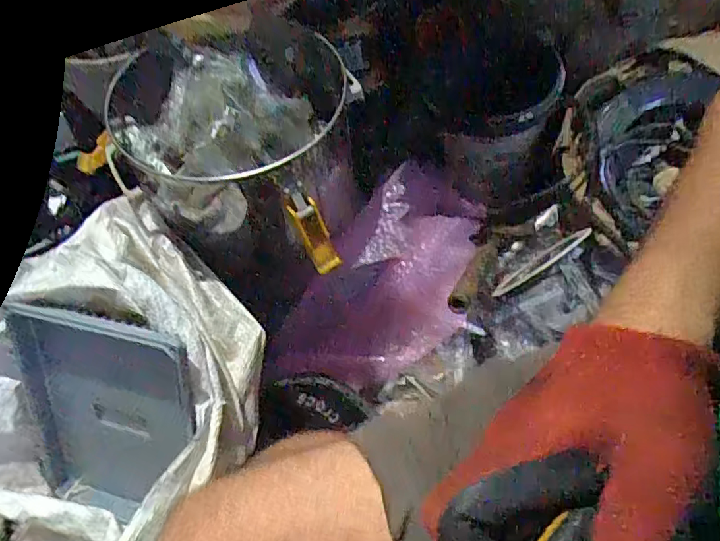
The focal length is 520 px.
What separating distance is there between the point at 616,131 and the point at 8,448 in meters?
0.957

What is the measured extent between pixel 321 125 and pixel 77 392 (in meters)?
0.467

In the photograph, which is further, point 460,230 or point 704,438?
point 460,230

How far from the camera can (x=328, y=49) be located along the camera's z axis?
668 millimetres

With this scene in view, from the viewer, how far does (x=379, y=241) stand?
2.267 ft

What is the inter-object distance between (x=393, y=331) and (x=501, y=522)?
0.602 meters

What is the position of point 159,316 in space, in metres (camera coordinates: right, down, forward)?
(-0.210, 0.048, 0.546)

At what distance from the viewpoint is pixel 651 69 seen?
91.0 centimetres

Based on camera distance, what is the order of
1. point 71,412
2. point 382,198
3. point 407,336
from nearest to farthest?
point 71,412 < point 382,198 < point 407,336

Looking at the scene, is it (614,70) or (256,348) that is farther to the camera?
(614,70)

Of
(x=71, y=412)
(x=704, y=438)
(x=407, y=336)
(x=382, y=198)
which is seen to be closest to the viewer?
(x=704, y=438)

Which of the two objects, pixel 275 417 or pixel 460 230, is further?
pixel 460 230

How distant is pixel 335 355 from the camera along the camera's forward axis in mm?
791

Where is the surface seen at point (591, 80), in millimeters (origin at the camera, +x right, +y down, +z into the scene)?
(378, -310, 850)

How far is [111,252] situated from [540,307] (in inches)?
25.38

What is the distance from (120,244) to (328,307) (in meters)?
0.301

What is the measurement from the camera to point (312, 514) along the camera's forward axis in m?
0.288

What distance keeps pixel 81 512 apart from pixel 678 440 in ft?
1.810

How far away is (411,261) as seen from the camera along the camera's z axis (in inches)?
31.54

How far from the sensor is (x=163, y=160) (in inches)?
24.77

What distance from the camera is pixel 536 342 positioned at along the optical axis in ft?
2.791

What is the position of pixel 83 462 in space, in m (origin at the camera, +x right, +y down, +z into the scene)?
(-0.333, 0.231, 0.628)

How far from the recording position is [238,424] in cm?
60.3
